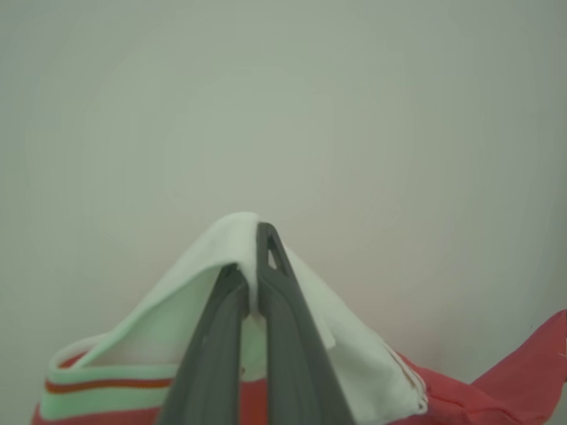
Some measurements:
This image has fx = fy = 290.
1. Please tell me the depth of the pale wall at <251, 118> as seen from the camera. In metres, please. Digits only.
0.266
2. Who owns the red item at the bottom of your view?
Can't tell from the photo
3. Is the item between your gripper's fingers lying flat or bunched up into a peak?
Bunched up into a peak
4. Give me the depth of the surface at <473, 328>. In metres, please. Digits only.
0.423
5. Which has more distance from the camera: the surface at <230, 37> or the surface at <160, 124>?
surface at <230, 37>
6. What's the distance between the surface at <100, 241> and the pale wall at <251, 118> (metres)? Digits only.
0.166
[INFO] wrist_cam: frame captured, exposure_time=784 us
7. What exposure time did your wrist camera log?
784 us
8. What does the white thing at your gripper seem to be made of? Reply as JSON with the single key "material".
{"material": "fabric"}
